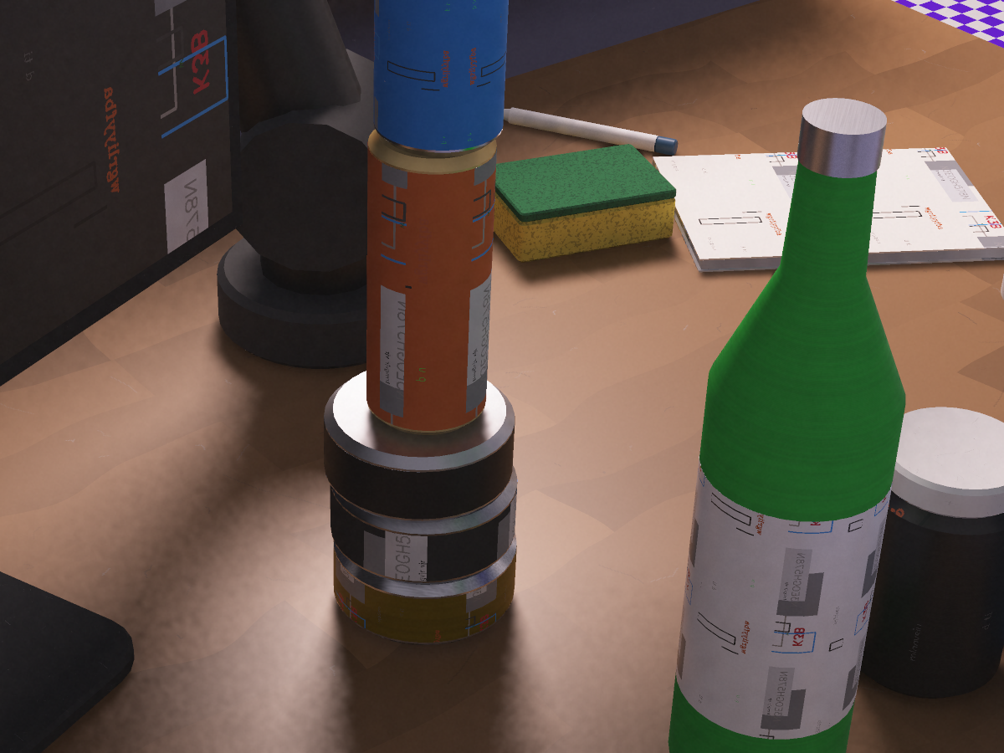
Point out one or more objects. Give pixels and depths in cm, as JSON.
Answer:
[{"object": "pen", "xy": [591, 130], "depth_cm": 139.6}, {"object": "jar", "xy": [941, 559], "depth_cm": 89.0}]

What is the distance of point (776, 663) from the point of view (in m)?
0.832

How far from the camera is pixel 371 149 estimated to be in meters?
0.853

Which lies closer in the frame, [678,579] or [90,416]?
[678,579]

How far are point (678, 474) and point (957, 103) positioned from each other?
51.9cm

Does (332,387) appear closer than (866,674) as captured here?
No

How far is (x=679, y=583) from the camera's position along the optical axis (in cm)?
100.2

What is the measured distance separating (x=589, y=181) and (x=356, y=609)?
410 mm

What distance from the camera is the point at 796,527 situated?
796mm

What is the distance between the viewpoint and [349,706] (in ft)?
3.015

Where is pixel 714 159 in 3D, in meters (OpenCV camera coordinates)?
(0.138, -0.141, 1.365)

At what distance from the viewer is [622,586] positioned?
3.274ft

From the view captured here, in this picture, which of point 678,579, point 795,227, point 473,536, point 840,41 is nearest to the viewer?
point 795,227

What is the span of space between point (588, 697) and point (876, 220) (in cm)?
48.3

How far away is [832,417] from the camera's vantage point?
2.537 ft

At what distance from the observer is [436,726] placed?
0.910 metres

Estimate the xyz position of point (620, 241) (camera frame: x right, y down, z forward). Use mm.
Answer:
(72, -82, 1276)

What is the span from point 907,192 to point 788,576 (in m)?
0.582
